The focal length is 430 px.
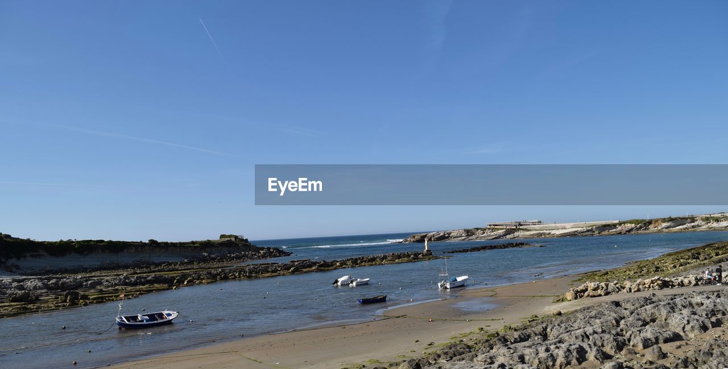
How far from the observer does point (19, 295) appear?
120 ft

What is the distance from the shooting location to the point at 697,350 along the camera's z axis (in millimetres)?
10766

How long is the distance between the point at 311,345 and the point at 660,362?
12.8 metres

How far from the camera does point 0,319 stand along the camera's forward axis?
2991cm

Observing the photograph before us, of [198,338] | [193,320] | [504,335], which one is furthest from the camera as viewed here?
[193,320]

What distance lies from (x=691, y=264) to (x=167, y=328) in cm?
3932

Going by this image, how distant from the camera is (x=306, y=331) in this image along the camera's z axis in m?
22.3

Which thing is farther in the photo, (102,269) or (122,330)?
(102,269)

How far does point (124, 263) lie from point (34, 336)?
60.3 meters

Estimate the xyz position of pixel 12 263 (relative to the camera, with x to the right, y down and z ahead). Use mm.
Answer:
(-51678, 11633, 63438)

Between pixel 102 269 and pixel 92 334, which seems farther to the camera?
pixel 102 269

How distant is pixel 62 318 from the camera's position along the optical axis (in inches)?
1164

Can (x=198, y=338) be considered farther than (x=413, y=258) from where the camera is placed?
No

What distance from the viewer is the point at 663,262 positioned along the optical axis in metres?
38.0

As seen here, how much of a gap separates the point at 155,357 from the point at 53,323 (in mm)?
14278

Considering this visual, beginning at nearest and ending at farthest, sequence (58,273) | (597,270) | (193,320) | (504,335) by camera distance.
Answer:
(504,335)
(193,320)
(597,270)
(58,273)

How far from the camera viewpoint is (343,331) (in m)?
21.5

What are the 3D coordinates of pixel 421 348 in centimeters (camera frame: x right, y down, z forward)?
(215, 612, 1606)

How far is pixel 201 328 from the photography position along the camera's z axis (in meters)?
25.3

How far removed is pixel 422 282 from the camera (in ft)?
142

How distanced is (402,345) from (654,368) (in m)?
9.13

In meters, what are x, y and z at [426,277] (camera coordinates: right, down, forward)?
(6.95, 10.31, 47.66)

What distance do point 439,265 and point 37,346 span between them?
4901cm
